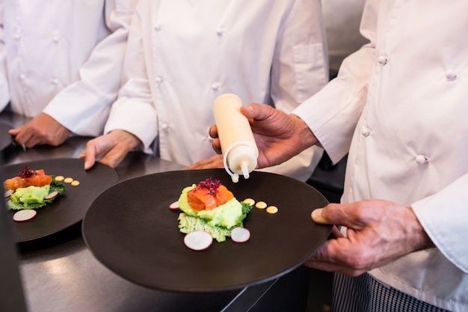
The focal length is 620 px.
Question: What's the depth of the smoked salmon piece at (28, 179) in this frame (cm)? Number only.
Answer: 89.8

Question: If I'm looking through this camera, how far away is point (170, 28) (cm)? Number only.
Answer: 112.9

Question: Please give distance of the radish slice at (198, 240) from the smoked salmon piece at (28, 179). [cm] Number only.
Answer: 30.3

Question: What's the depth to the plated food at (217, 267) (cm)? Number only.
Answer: 69.5

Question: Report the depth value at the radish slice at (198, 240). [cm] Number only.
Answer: 75.3

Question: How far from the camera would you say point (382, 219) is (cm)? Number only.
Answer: 73.3

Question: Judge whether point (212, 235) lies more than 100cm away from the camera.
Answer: No.

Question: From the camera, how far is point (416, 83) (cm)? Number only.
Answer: 84.2

